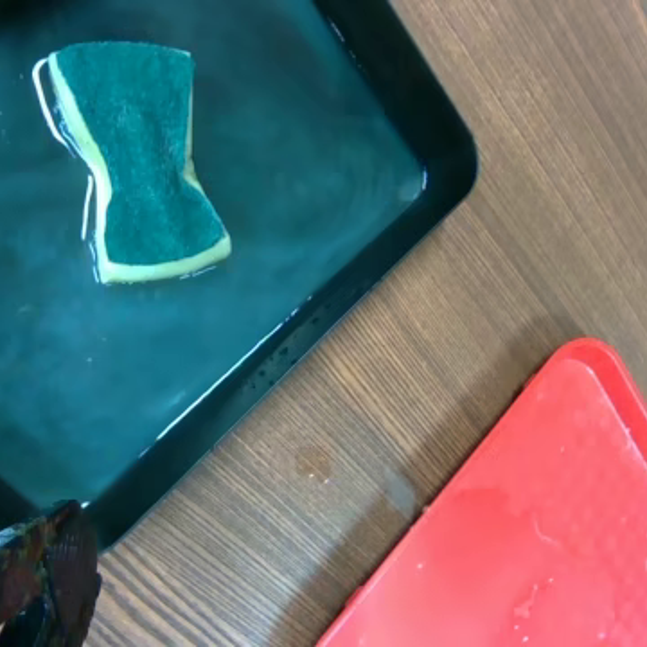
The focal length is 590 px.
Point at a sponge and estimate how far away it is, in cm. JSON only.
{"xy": [142, 164], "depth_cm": 22.9}
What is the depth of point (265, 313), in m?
0.28
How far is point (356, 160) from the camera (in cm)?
30.8
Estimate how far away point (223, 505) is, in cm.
27.3
